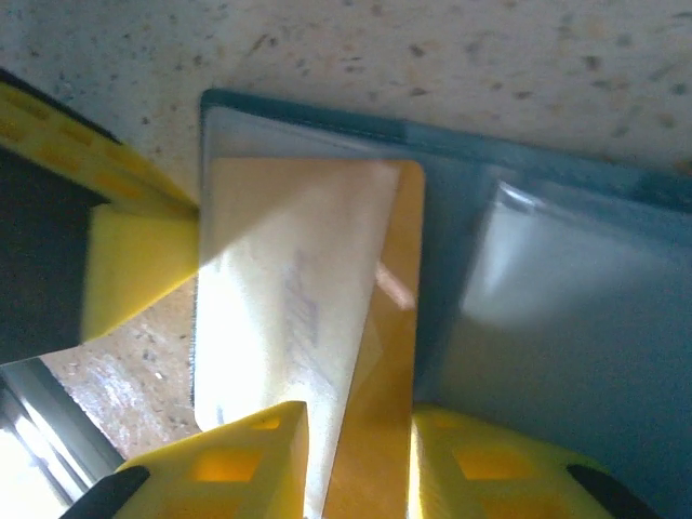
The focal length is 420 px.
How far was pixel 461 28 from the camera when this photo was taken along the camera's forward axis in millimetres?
78

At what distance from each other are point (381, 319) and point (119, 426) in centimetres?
16.1

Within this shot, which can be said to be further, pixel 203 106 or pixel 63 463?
pixel 63 463

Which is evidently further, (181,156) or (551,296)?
(181,156)

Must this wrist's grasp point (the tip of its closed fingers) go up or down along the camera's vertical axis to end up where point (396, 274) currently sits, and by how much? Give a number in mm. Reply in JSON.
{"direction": "up", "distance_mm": 33}

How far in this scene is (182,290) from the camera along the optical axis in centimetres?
14.0

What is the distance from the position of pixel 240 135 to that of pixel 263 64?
0.018 meters

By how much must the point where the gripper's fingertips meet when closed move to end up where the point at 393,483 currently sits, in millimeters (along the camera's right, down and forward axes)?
(9, 14, 0)

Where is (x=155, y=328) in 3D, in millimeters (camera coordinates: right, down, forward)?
(-70, 23, 154)

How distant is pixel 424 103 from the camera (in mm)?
85

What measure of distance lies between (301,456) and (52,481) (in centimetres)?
25.4

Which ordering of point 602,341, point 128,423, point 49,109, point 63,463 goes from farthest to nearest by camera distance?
point 63,463
point 128,423
point 49,109
point 602,341

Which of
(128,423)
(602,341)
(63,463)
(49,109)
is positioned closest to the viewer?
(602,341)

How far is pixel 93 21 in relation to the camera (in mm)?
127

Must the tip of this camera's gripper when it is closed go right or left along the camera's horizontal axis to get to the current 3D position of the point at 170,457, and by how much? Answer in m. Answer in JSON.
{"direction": "left", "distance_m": 0.029}

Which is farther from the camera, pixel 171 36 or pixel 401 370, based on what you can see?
pixel 171 36

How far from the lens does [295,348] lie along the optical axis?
0.103 meters

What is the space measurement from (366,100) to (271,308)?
53mm

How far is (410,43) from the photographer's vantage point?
3.26 inches

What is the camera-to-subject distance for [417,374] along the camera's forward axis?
99mm

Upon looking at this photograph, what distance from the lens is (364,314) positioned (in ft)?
0.296

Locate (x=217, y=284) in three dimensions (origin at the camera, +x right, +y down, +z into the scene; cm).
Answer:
(-3.5, 0.6, 11.4)

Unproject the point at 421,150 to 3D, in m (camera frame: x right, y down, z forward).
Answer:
(0.015, -0.023, 0.087)

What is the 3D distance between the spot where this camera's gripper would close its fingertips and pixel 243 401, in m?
0.040

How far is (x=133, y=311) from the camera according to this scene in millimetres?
101

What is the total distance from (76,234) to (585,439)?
109 mm

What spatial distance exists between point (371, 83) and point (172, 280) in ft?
0.225
